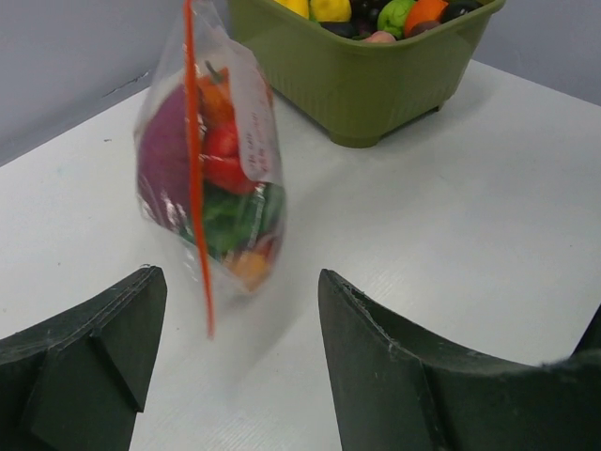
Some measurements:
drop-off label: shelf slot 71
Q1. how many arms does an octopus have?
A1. An octopus has eight arms.

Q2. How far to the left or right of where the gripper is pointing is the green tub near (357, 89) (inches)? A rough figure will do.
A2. 5 right

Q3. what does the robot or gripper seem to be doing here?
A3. Looks like it's handling a bag of produce-like items, maybe picking it up or dropping it.

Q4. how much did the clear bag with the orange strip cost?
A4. Can't tell the bag's price from the photo.

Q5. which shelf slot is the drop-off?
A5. The drop-off is shelf slot 71.

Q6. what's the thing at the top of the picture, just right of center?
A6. green plastic bin of colorful produce-like items

